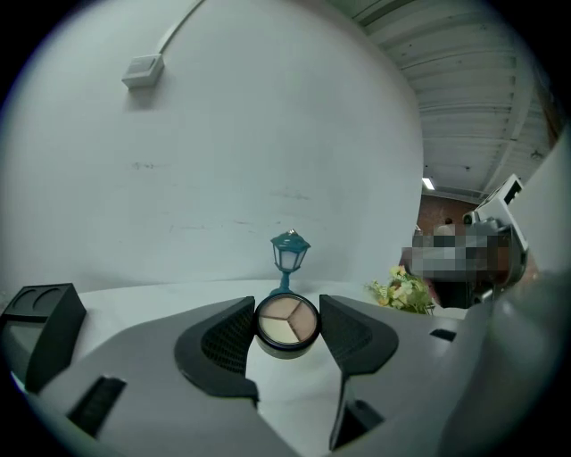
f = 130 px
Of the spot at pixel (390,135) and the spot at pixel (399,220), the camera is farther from the spot at pixel (399,220).
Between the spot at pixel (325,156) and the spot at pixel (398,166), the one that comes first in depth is the spot at pixel (325,156).
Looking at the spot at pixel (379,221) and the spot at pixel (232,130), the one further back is the spot at pixel (379,221).
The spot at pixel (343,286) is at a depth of sixteen inches.
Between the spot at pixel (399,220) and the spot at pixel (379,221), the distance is thirteen inches.
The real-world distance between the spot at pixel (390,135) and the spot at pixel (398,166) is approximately eight inches.
